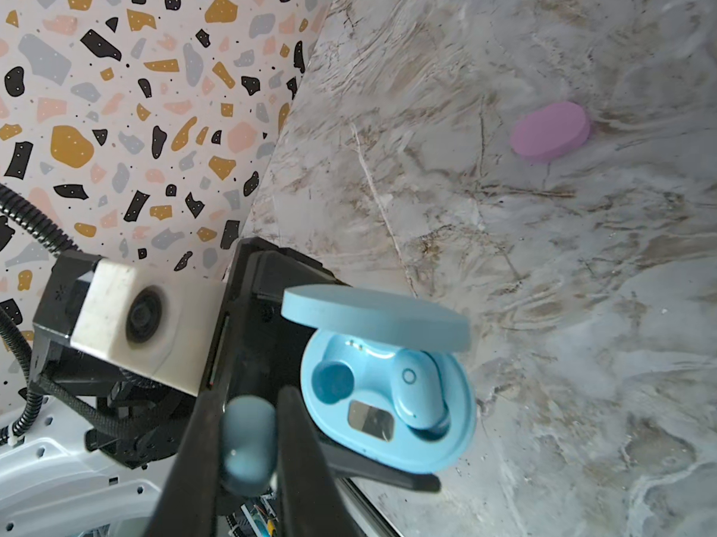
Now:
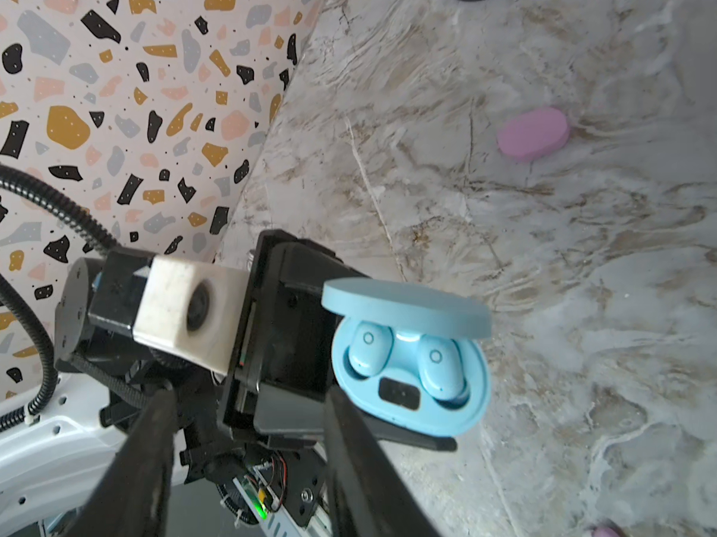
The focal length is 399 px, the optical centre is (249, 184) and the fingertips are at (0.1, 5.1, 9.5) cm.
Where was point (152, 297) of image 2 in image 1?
[92, 304]
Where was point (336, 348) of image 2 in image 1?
[305, 366]
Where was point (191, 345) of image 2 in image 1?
[133, 358]
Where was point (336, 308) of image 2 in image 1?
[295, 318]
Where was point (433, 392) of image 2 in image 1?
[407, 419]
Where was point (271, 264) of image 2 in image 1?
[247, 274]
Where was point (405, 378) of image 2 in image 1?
[377, 402]
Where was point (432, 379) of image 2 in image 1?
[405, 404]
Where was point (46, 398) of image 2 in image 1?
[31, 418]
